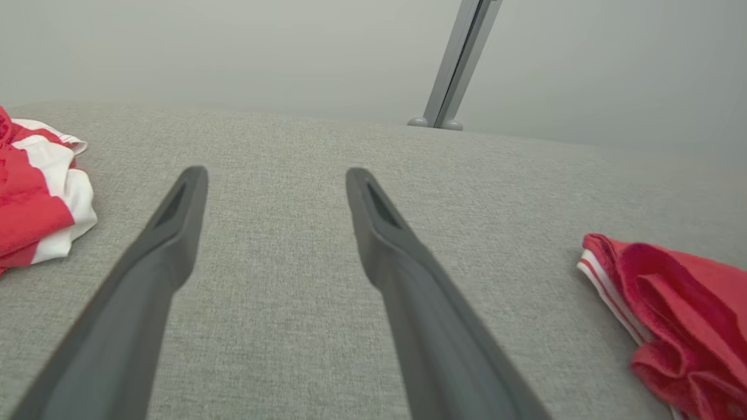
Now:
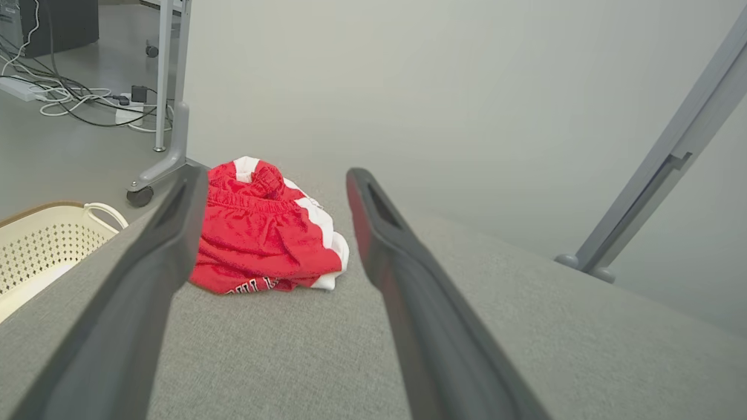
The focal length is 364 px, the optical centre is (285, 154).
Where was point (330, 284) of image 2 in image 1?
[61, 249]
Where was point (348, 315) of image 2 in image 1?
[95, 283]
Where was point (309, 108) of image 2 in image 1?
[103, 33]
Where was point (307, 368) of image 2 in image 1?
[4, 401]
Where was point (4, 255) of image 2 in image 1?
out of view
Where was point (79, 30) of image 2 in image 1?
out of view
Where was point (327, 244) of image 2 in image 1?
[54, 191]
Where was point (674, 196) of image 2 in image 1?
[498, 28]
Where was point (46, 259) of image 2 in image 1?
out of view
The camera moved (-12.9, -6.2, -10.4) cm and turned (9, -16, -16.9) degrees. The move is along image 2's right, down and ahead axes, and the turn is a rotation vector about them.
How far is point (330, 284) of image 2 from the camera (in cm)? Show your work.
In image 1: (61, 249)
Lens distortion: small
With the camera's turn undone = (61, 249) rotated by (-9, 16, 16.9) degrees = (153, 246)
Shift in x = 153 - 330 = -177 px
Pixels from centre = 153 - 285 = -132 px
Depth = (focal length * move right - pixels from centre * move ahead) / shift = (364 * (-12.9) - (-132) * (-10.4)) / (-177) = (-4695.6 - 1372.8) / (-177) = -6068.4 / (-177) = 34.3 cm
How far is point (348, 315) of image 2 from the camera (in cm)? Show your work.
In image 1: (95, 283)
Lens distortion: small
With the camera's turn undone = (95, 283) rotated by (-9, 16, 16.9) degrees = (168, 287)
Shift in x = 168 - 348 = -180 px
Pixels from centre = 168 - 285 = -117 px
Depth = (focal length * move right - pixels from centre * move ahead) / shift = (364 * (-12.9) - (-117) * (-10.4)) / (-180) = (-4695.6 - 1216.8) / (-180) = -5912.4 / (-180) = 32.8 cm
